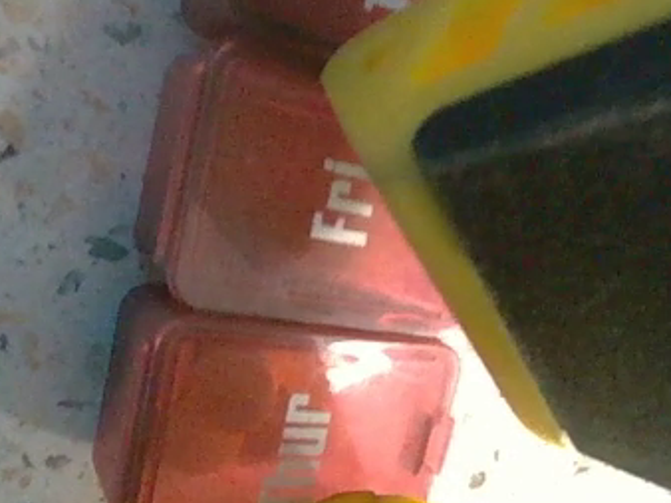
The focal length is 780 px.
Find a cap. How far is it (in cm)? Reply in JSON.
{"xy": [265, 219], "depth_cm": 8.3}
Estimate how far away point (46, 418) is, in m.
0.096
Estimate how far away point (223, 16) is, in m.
0.080
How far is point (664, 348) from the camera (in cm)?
4.7
